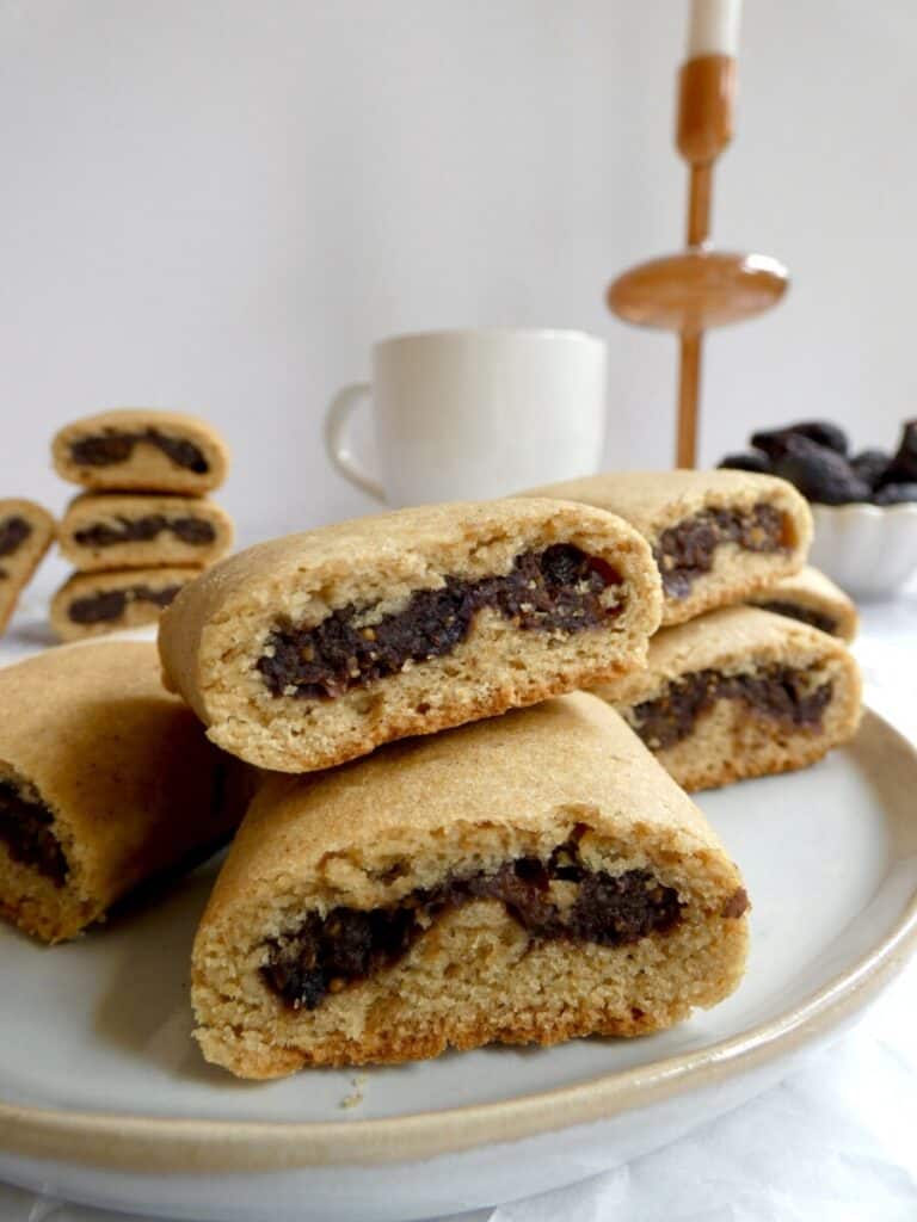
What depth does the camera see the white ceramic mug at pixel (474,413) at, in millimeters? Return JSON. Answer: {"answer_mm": 500}
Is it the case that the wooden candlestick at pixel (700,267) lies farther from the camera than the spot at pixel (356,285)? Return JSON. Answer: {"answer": false}
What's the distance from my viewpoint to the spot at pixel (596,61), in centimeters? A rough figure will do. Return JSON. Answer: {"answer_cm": 67}
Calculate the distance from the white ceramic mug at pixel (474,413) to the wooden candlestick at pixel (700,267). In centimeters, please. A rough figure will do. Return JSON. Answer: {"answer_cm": 12}
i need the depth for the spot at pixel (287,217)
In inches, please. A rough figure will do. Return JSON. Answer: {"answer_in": 25}
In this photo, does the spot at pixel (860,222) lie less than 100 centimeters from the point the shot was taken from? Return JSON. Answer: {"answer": true}
